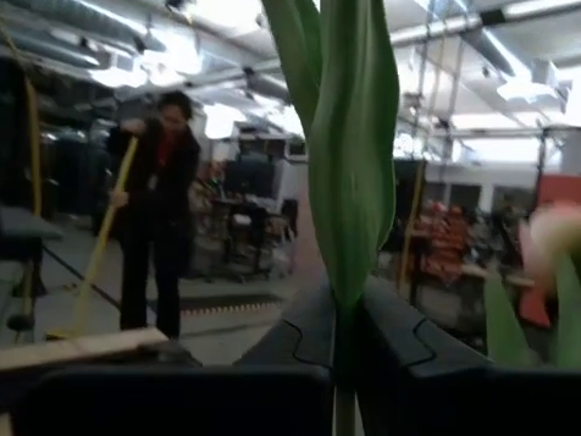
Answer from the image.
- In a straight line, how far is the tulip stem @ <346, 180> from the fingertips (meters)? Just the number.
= 0.03
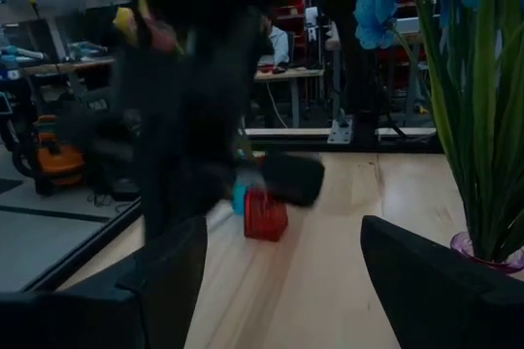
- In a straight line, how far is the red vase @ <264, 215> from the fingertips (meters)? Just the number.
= 0.32
